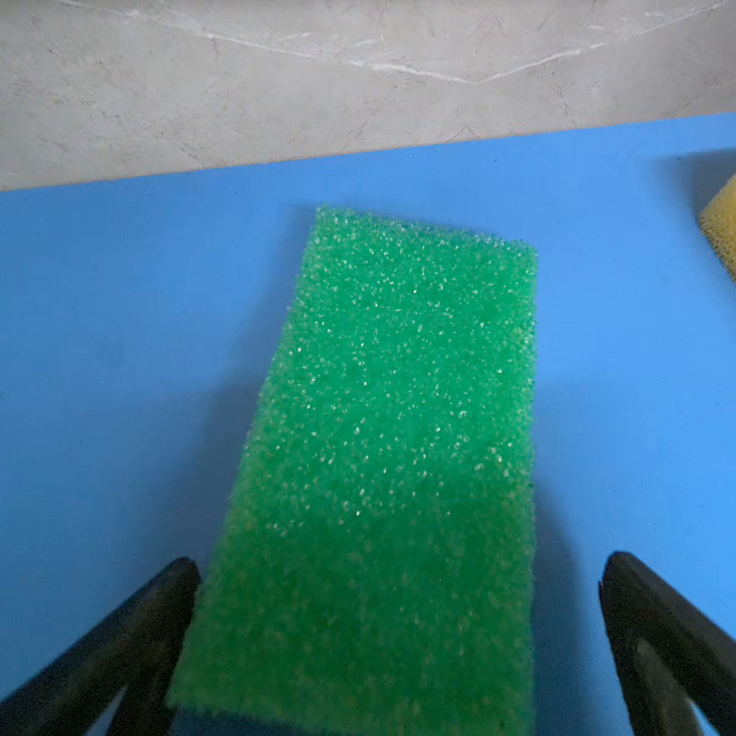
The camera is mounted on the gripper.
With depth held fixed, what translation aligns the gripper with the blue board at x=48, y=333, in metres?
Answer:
0.102 meters left and 0.039 meters up should do it.
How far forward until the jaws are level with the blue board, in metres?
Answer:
0.046 meters from the fingertips.
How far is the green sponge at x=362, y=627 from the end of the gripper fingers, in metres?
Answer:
0.019 meters away.
